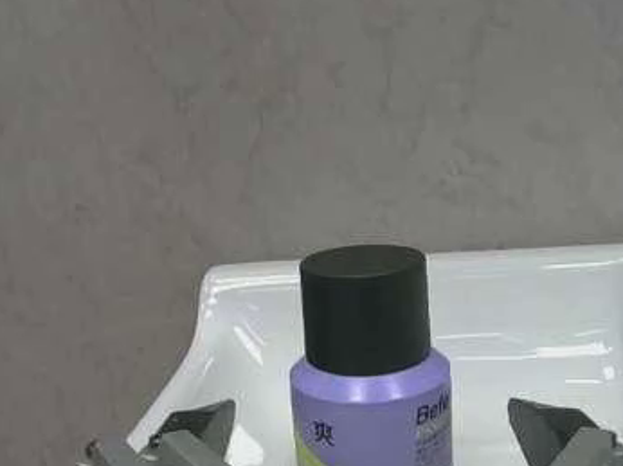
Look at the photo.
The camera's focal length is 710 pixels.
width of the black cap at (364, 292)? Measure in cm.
around 3.3 cm
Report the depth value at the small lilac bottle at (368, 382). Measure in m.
around 0.182 m
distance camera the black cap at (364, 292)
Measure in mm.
around 181 mm
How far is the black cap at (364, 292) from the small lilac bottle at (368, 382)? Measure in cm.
around 2.3 cm
